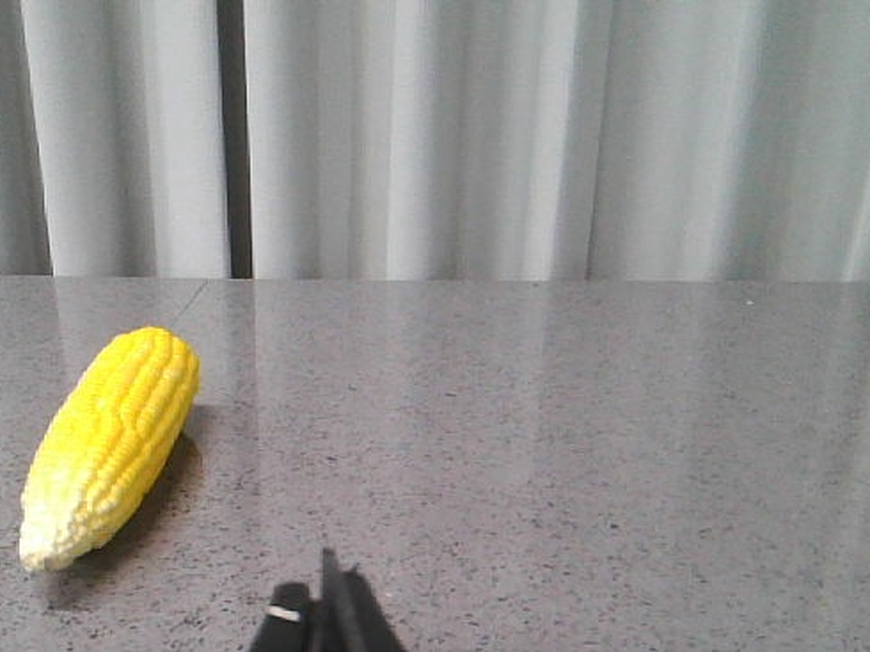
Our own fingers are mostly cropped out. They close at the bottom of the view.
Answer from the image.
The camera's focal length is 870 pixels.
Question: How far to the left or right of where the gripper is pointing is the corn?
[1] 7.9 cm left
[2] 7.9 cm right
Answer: 1

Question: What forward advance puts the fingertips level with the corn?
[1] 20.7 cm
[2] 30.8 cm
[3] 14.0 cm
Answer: 1

